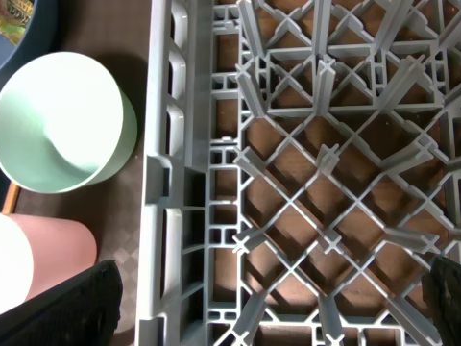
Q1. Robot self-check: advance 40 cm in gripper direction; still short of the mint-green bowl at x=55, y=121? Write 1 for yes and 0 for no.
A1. 0

